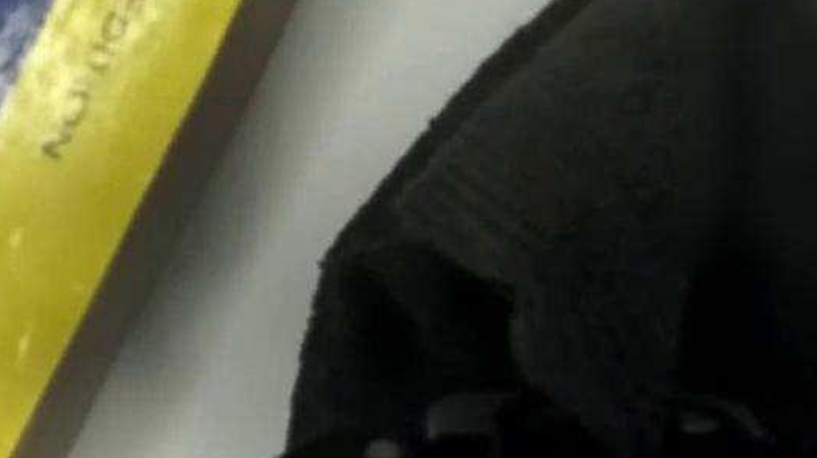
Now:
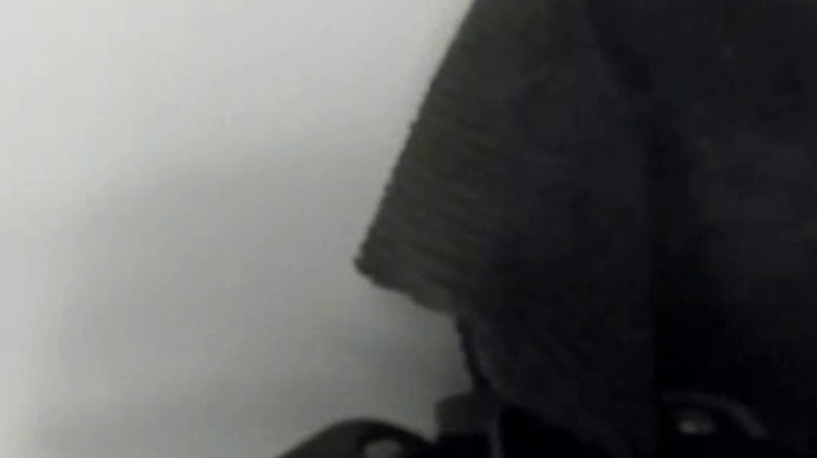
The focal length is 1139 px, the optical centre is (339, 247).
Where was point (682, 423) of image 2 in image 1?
on the gripper
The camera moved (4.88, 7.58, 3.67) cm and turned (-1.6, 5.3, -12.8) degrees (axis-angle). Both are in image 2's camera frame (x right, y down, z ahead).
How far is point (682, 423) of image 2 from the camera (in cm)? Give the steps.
In image 1: it moves with the camera, so can't triangulate
Estimated depth ≈ 12.7 cm
